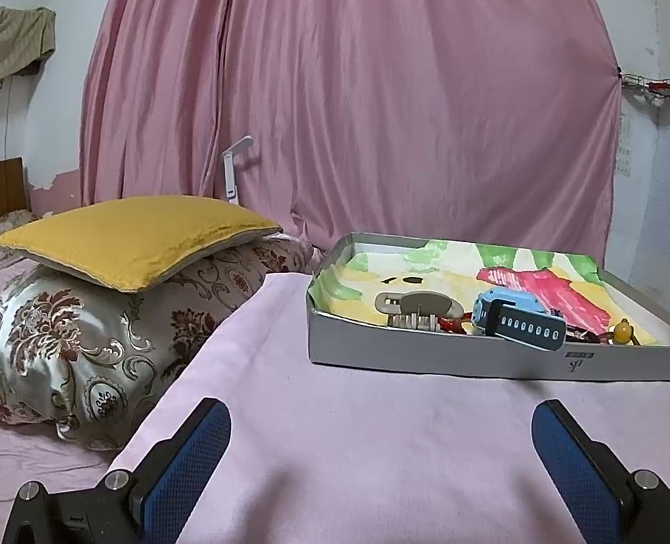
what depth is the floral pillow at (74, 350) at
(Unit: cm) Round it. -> 38cm.
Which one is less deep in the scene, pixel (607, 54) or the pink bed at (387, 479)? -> The pink bed at (387, 479).
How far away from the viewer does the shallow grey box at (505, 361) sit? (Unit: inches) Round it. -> 8in.
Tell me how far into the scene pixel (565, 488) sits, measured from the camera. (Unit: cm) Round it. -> 7cm.
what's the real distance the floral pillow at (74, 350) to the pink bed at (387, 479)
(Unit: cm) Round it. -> 44cm.
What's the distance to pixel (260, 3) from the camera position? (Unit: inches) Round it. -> 47in.
